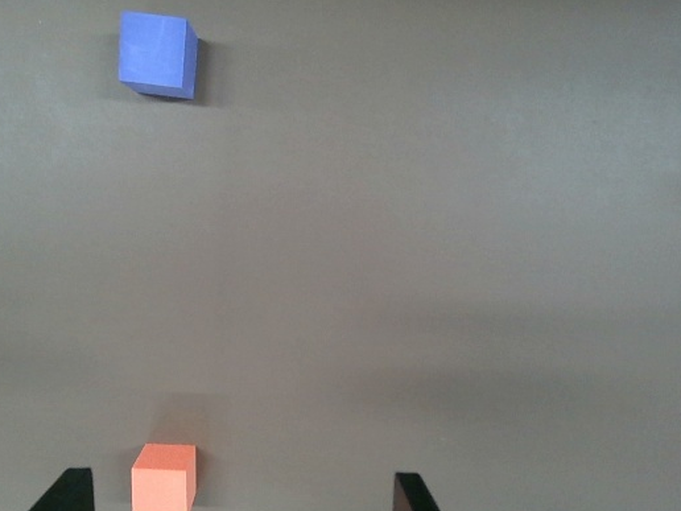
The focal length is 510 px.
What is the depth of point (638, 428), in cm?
59.7
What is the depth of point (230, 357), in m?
0.58
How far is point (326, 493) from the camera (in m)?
0.61
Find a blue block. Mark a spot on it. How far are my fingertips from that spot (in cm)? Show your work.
Where the fingertips would meet: at (248, 481), depth ≈ 16.4 cm
Blue block: at (160, 45), depth ≈ 46.0 cm
Forward = object depth − fingertip depth = 46.0 − 16.4 = 29.6 cm
Right of the fingertips ≈ -9.9 cm
Down from the fingertips ≈ -28.6 cm
Total distance = √(forward² + right² + down²) = √(29.6² + (-9.9)² + (-28.6)²) = 42.3 cm
